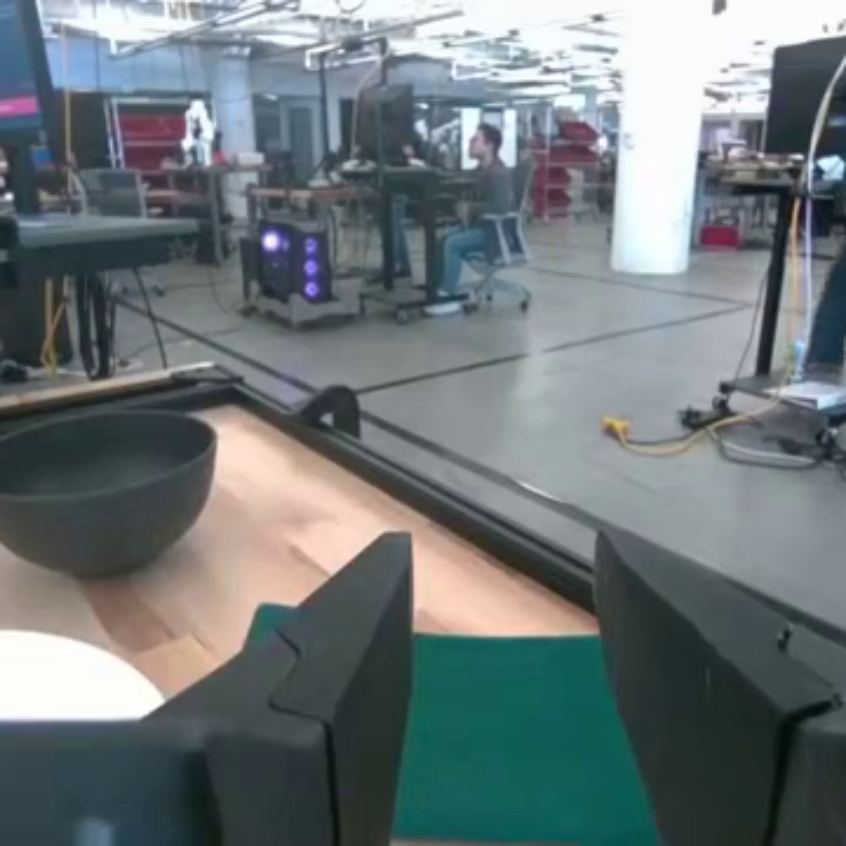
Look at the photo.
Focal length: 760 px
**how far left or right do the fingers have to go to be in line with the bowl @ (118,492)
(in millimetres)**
189 millimeters left.

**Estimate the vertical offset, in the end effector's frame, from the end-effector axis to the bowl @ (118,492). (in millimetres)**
131 millimeters down.

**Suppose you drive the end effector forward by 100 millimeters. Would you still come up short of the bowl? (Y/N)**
Y.

